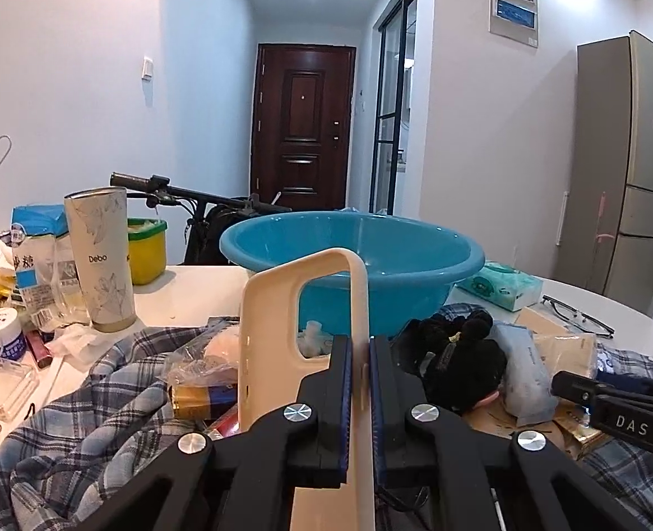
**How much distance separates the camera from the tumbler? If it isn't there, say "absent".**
32.9 centimetres

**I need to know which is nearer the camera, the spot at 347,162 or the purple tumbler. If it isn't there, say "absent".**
absent

